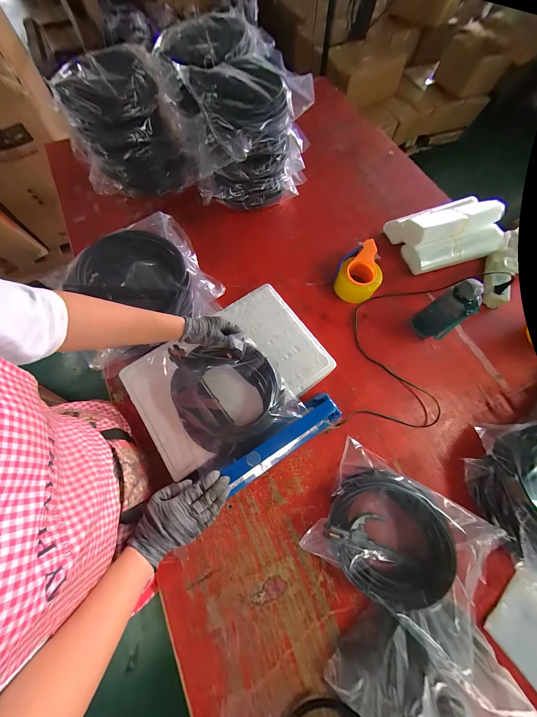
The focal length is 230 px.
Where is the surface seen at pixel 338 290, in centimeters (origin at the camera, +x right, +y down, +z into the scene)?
(19.3, -18.5, 62.8)

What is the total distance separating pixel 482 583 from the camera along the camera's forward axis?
1.400ft

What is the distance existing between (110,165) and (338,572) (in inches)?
46.48

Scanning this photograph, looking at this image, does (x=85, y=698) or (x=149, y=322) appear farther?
(x=149, y=322)

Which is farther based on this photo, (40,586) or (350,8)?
(350,8)

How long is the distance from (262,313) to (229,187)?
0.38 metres

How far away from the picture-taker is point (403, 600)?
15.87 inches

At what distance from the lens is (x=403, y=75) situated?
4.225 feet

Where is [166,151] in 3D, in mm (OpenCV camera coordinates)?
(-322, -650, 719)

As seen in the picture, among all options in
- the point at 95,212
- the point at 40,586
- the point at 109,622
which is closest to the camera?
the point at 40,586

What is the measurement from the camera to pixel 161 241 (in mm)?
507

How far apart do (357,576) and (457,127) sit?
2138 millimetres

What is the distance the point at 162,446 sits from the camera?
1.547 feet

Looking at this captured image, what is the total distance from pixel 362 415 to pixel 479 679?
1.446 feet

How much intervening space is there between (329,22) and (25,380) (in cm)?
163.2

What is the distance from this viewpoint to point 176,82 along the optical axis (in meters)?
0.58

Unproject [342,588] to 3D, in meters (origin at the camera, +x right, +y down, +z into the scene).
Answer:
(0.145, 0.452, 0.451)

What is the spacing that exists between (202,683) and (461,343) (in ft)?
2.96

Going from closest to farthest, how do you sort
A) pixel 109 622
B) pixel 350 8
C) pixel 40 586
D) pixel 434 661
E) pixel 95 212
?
pixel 40 586, pixel 109 622, pixel 434 661, pixel 95 212, pixel 350 8

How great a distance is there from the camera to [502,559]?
46.5 centimetres

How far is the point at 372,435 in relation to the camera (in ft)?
1.76

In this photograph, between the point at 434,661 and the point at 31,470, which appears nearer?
the point at 31,470

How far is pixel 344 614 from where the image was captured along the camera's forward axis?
0.43m
